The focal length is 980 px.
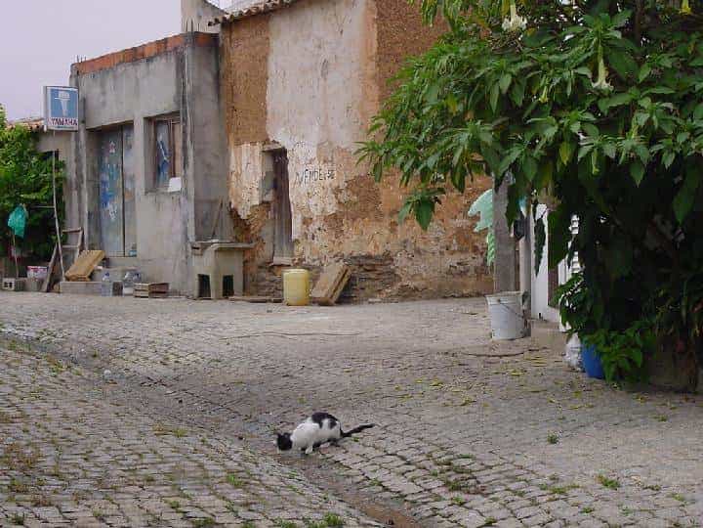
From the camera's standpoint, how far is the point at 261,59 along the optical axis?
18891 millimetres

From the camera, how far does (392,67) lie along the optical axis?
1661 cm

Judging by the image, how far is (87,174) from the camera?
74.8ft

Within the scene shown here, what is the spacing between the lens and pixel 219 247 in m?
18.6

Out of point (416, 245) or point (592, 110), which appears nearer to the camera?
point (592, 110)

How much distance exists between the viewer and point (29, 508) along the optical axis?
16.4 ft

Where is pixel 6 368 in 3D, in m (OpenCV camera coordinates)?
(-3.59, 1.08, 10.25)

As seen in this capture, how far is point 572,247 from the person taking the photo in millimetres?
8031

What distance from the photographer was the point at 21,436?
6.97 m

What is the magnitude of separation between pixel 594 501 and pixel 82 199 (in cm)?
1941

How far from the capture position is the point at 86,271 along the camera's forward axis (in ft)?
71.3

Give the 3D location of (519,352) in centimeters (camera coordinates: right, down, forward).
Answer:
(175, 92, 1026)

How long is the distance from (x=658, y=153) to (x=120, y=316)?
10384mm

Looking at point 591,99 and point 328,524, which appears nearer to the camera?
point 328,524

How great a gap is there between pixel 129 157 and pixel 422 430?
16.3 metres

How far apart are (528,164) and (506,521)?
2.36 m

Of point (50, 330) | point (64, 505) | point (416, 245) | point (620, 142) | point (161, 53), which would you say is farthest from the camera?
point (161, 53)

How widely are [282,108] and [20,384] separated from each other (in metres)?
10.1

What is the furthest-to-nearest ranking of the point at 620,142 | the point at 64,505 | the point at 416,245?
the point at 416,245
the point at 620,142
the point at 64,505

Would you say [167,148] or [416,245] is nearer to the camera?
[416,245]

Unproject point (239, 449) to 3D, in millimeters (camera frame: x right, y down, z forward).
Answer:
(-825, 1365, 7266)

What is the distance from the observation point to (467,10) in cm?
770

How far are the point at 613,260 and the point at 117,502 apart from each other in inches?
168
